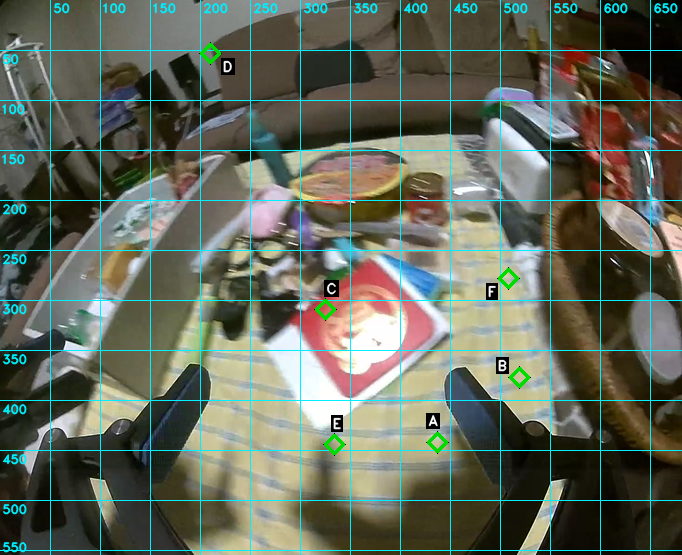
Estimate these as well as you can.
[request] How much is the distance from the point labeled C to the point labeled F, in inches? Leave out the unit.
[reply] 7.8
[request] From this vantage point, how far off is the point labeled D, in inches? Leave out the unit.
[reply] 49.5
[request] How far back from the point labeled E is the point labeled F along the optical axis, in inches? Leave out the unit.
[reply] 2.7
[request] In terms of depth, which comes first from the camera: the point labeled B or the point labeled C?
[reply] point labeled B
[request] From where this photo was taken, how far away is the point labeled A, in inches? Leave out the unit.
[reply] 7.2
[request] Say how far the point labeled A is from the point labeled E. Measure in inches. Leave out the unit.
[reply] 3.2
